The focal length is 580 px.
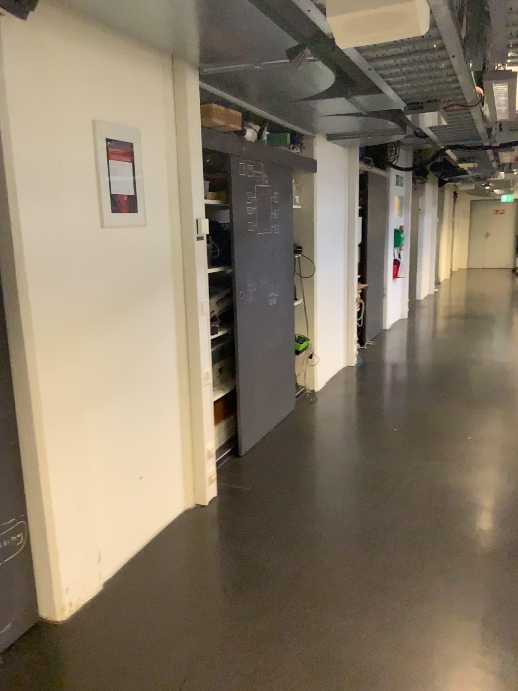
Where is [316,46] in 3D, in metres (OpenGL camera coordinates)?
(0.20, 1.08, -2.09)

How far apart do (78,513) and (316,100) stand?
2.53 meters

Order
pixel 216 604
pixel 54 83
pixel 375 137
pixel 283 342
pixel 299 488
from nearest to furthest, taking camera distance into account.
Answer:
pixel 54 83 → pixel 216 604 → pixel 299 488 → pixel 283 342 → pixel 375 137

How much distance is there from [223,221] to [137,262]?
1055 millimetres

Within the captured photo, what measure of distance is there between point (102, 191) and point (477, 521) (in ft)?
7.67

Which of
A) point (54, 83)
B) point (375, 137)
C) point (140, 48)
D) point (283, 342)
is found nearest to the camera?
point (54, 83)

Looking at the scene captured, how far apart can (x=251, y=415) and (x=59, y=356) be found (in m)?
2.03

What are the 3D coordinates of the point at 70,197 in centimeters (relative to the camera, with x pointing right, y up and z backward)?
(-71, 54, -214)

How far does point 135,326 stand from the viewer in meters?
2.60

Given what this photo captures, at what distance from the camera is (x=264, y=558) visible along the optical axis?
261 centimetres

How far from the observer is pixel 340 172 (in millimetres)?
4961

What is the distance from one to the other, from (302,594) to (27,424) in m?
1.28

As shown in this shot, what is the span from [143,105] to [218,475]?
2130mm

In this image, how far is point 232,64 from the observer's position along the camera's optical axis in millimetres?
2598

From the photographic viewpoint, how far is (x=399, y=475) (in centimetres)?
343

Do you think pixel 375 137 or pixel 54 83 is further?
pixel 375 137

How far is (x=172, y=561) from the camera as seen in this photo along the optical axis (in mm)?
2596

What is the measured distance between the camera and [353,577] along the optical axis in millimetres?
2447

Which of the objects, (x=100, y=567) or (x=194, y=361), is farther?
(x=194, y=361)

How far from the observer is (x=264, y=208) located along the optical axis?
3914 millimetres

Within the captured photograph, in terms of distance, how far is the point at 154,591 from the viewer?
2389 mm

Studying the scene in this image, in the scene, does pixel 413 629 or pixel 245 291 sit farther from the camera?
pixel 245 291

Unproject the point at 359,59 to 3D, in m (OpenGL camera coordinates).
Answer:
(0.38, 1.10, -2.23)
